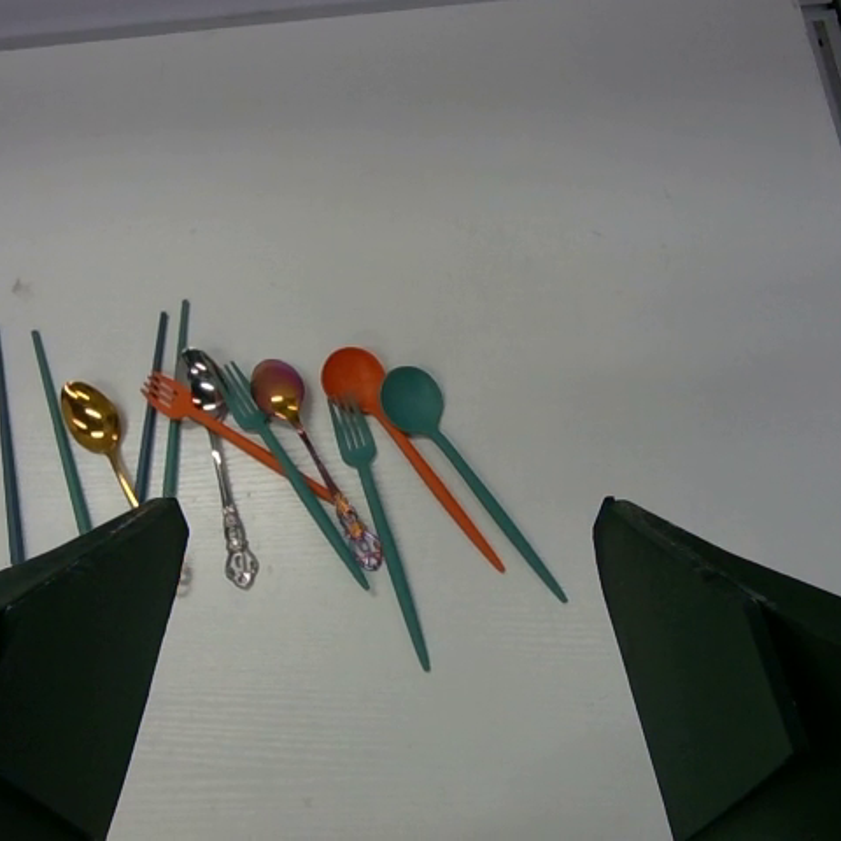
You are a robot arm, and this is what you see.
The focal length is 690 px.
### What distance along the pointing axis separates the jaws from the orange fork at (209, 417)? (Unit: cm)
21.8 centimeters or so.

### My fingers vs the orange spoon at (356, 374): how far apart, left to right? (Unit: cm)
Around 2.0 centimeters left.

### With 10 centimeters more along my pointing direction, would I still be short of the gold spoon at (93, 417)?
yes

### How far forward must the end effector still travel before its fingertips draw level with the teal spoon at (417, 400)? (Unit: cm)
About 22.0 centimeters.

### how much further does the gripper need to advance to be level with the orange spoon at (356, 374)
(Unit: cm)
Estimated 23.7 centimeters.

